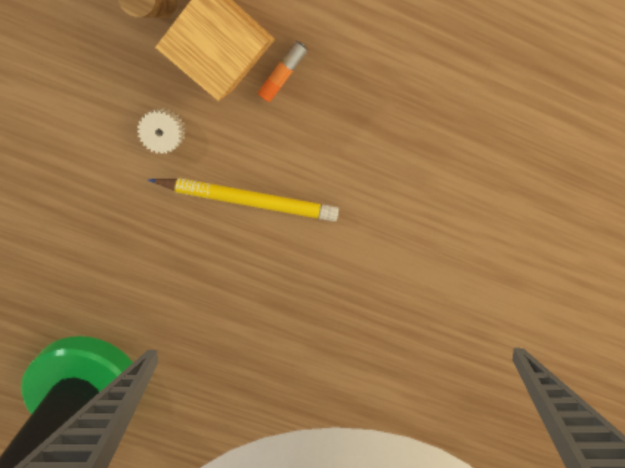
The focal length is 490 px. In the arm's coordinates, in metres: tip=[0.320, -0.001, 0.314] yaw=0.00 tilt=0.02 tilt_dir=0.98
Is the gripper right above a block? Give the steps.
Block: at (214, 42)
Where the gripper would land: (330, 161)
Error right in the picture ≈ -0.066 m
Error up in the picture ≈ 0.086 m
Picture right, in the arm's axes = (cos(yaw), sin(yaw)) = (cos(0.00), sin(0.00)) = (1.000, 0.000)
Picture up, in the arm's axes = (-sin(yaw), cos(yaw)) = (0.000, 1.000)
Move = error right × picture right + error up × picture up = -0.066 × (1.000, 0.000) + 0.086 × (0.000, 1.000) = (-0.066, 0.086) m
Target = tip + move = (0.320, -0.001) + (-0.066, 0.086) = (0.254, 0.085) m
Distance to move = √((-0.066)² + 0.086²) = 0.108 m
Lined up (within 0.02 m)? 0.108 ≥ 0.02, so no
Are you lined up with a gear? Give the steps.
Gear: at (155, 135)
Where the gripper would land: (330, 161)
Error right in the picture ≈ -0.120 m
Error up in the picture ≈ 0.024 m
Picture right, in the arm's axes = (cos(yaw), sin(yaw)) = (cos(0.00), sin(0.00)) = (1.000, 0.000)
Picture up, in the arm's axes = (-sin(yaw), cos(yaw)) = (0.000, 1.000)
Move = error right × picture right + error up × picture up = -0.120 × (1.000, 0.000) + 0.024 × (0.000, 1.000) = (-0.120, 0.024) m
Target = tip + move = (0.320, -0.001) + (-0.120, 0.024) = (0.200, 0.023) m
Distance to move = √((-0.120)² + 0.024²) = 0.122 m
Lined up (within 0.02 m)? 0.122 ≥ 0.02, so no
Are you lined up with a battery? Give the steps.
Battery: at (282, 71)
Where the gripper would land: (330, 161)
Error right in the picture ≈ -0.031 m
Error up in the picture ≈ 0.066 m
Picture right, in the arm's axes = (cos(yaw), sin(yaw)) = (cos(0.00), sin(0.00)) = (1.000, 0.000)
Picture up, in the arm's axes = (-sin(yaw), cos(yaw)) = (0.000, 1.000)
Move = error right × picture right + error up × picture up = -0.031 × (1.000, 0.000) + 0.066 × (0.000, 1.000) = (-0.031, 0.066) m
Target = tip + move = (0.320, -0.001) + (-0.031, 0.066) = (0.289, 0.065) m
Distance to move = √((-0.031)² + 0.066²) = 0.073 m
Lined up (within 0.02 m)? 0.073 ≥ 0.02, so no
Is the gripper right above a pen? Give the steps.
Pen: at (248, 198)
Where the gripper would land: (330, 161)
Error right in the picture ≈ -0.059 m
Error up in the picture ≈ -0.023 m
Picture right, in the arm's axes = (cos(yaw), sin(yaw)) = (cos(0.00), sin(0.00)) = (1.000, 0.000)
Picture up, in the arm's axes = (-sin(yaw), cos(yaw)) = (0.000, 1.000)
Move = error right × picture right + error up × picture up = -0.059 × (1.000, 0.000) + (-0.023) × (0.000, 1.000) = (-0.059, -0.023) m
Target = tip + move = (0.320, -0.001) + (-0.059, -0.023) = (0.261, -0.024) m
Distance to move = √((-0.059)² + (-0.023)²) = 0.063 m
Lined up (within 0.02 m)? 0.063 ≥ 0.02, so no
